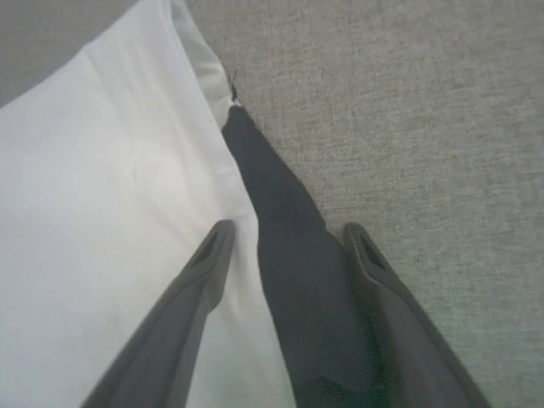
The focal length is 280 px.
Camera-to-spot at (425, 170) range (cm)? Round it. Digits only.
10
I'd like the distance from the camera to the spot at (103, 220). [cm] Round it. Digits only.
14
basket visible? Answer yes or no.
no
